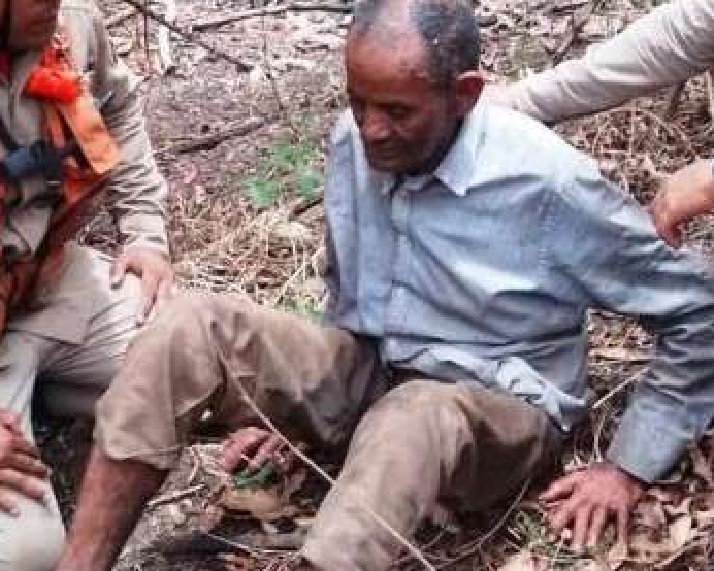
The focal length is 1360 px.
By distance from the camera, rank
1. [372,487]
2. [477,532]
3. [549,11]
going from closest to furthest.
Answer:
[372,487], [477,532], [549,11]

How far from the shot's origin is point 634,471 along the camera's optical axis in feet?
10.5

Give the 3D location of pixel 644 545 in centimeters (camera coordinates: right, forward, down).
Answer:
(67, 318, 60)

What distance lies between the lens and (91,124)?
3.63 m

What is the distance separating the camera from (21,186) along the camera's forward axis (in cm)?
354

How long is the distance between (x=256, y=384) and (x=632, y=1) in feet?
9.02

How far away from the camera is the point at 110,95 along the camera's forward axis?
4.05m

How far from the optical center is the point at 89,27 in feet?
12.6

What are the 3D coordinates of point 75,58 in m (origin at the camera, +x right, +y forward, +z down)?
(-0.78, 3.79, -0.63)

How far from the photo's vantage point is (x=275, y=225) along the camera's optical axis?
472cm

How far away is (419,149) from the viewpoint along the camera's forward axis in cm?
304

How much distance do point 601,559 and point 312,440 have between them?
77 centimetres

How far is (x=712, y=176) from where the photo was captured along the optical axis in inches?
111

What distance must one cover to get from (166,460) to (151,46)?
3581 mm

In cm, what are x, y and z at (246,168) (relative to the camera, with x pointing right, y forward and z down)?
(-42, 522, -45)

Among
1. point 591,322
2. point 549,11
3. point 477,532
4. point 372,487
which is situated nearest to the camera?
point 372,487

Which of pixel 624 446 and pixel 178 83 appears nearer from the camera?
pixel 624 446

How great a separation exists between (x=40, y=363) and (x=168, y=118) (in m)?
2.06

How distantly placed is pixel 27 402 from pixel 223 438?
0.55m

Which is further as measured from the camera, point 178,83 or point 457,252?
point 178,83

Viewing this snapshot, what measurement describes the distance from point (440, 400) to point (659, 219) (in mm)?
619

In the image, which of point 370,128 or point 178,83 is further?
point 178,83

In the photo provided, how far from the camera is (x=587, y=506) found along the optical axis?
3.20 metres
